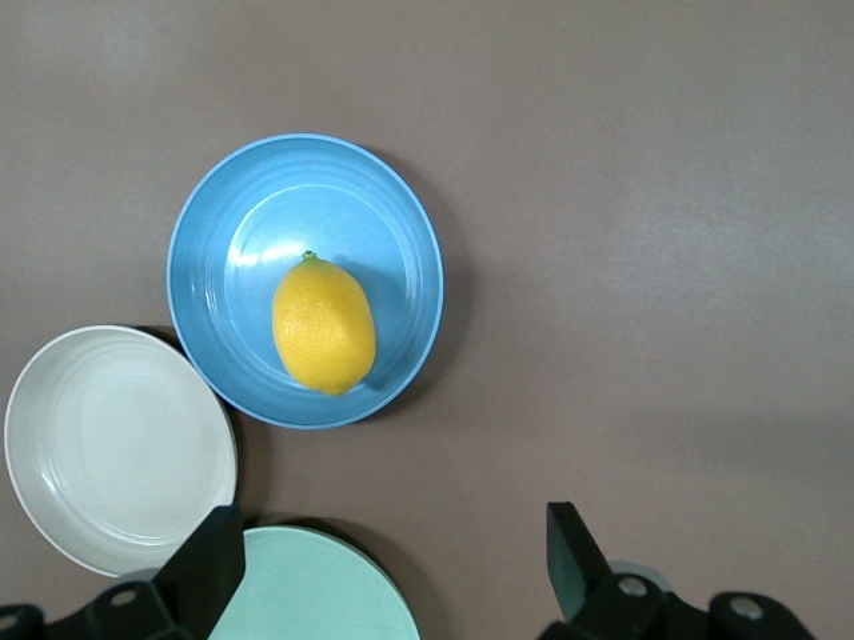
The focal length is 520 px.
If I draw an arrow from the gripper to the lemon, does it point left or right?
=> Left
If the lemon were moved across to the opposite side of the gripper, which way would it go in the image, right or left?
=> Right
